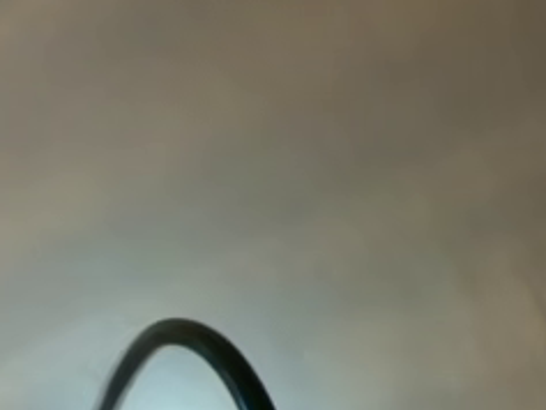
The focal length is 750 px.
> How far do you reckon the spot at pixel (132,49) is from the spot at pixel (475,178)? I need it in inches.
around 8.2 in
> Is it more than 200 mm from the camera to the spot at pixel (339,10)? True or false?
true
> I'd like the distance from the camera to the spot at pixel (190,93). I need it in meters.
around 0.372 m
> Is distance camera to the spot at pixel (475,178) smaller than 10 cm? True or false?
false
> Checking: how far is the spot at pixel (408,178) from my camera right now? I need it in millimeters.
around 295 mm
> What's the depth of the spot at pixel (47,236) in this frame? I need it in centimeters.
around 40.7 cm
